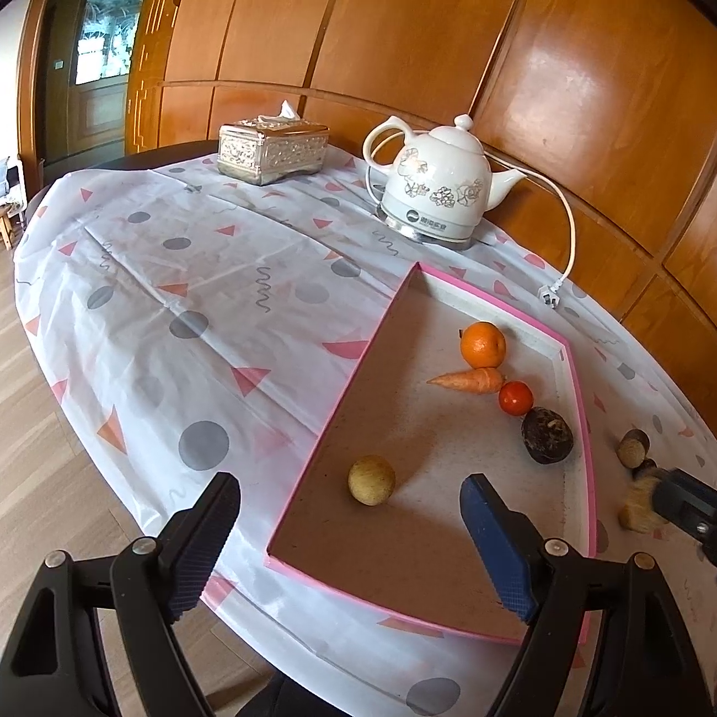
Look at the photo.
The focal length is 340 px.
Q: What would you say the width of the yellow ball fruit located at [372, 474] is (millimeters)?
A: ~24 millimeters
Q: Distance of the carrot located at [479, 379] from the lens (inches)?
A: ~9.6 inches
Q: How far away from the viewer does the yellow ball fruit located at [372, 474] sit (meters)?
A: ~0.167 meters
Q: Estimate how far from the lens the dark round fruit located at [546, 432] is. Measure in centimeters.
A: ~21.7 centimeters
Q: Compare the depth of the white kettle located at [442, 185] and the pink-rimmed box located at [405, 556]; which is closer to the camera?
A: The pink-rimmed box
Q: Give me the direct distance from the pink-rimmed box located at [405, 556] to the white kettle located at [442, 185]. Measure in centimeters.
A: ~41.4 centimeters
